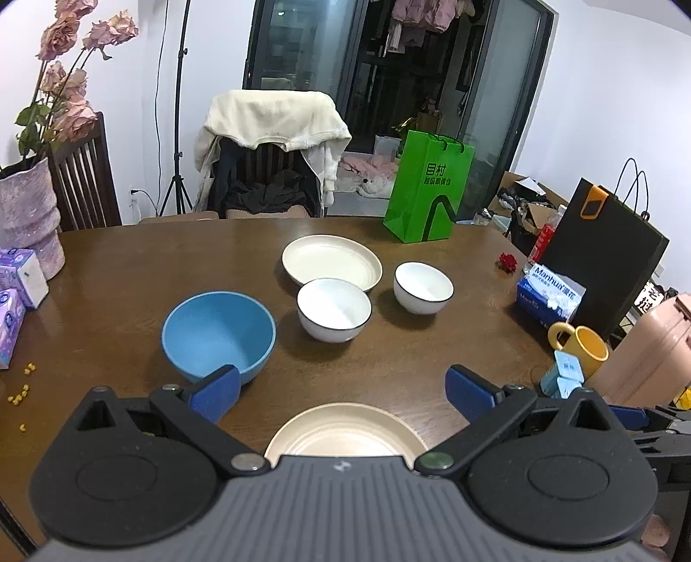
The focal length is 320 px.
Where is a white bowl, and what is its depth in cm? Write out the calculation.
Pixel: (334, 309)
Edges: (298, 310), (371, 310)
Size in pixels = 371 − 298 = 73 px
Physical size ≈ 11.7 cm
Distance from the camera = focal length × physical size ÷ size in pixels = 320 × 11.7 ÷ 73 = 51.3 cm
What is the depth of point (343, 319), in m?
0.55
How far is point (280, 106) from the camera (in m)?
1.25
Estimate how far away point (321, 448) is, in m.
0.36
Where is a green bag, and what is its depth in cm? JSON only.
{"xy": [435, 164], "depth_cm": 72.5}
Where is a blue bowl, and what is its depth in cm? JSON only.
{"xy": [212, 330], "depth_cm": 45.9}
